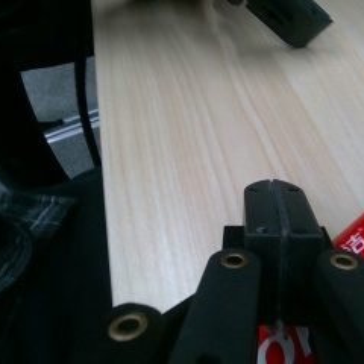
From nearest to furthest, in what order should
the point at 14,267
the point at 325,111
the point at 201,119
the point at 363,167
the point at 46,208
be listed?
the point at 363,167
the point at 325,111
the point at 201,119
the point at 14,267
the point at 46,208

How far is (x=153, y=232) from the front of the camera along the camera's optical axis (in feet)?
0.489

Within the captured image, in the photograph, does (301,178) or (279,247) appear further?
(301,178)

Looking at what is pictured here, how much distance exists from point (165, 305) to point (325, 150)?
0.094 metres

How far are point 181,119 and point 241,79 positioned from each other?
0.040 meters

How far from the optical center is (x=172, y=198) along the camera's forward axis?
0.155m

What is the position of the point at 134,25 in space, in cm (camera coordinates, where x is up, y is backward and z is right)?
(11.1, -24.1, -3.3)

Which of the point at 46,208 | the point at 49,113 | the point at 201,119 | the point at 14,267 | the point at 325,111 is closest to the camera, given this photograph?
the point at 325,111

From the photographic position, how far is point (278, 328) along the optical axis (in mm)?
78

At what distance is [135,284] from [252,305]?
9.2 cm

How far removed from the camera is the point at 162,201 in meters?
0.156

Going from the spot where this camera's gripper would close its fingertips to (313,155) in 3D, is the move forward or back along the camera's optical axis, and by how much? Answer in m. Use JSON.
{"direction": "forward", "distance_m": 0.032}

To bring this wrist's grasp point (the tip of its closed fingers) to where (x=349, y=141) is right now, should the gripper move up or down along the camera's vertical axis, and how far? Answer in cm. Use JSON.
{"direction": "up", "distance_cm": 2.5}

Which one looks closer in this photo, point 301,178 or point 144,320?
point 144,320

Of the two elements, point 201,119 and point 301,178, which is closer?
point 301,178

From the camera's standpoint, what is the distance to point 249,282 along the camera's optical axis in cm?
6.1

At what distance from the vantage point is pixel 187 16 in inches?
8.95

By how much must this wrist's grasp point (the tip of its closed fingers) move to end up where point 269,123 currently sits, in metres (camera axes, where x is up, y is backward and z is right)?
(0.035, -0.049, 0.015)

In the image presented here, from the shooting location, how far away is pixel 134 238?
0.495 feet

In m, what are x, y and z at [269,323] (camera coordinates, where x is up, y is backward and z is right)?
(-0.034, -0.077, 0.021)

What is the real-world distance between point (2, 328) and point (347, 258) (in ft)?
0.683

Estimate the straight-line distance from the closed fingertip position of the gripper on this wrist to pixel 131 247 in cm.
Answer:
6.7

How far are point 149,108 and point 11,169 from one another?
243mm

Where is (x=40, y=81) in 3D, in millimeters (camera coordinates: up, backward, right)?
(391, -1379, -538)

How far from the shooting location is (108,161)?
18.0cm

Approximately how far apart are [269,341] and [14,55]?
0.853ft

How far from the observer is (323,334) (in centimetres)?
6.4
